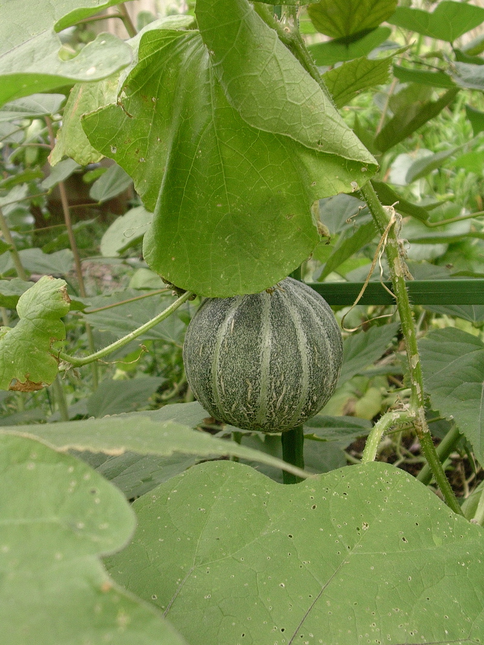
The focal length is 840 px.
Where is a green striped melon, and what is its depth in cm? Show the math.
Location: (264, 357)
Endpoints: (187, 379), (340, 334)
Apparent size = √((340 − 187)² + (379 − 334)²) = 159 px
Physical size ≈ 14.9 cm
Depth = focal length × physical size / apparent size = 840 × 14.9 / 159 = 78.7 cm
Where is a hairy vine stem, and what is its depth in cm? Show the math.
Location: (395, 275)
Endpoints: (294, 23), (461, 511)
Apparent size = √((461 − 294)² + (511 − 23)²) = 516 px
Physical size ≈ 45.2 cm
Depth = focal length × physical size / apparent size = 840 × 45.2 / 516 = 73.6 cm
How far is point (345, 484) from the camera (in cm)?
60.1
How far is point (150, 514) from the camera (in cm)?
59.5
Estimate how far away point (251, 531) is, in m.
0.582
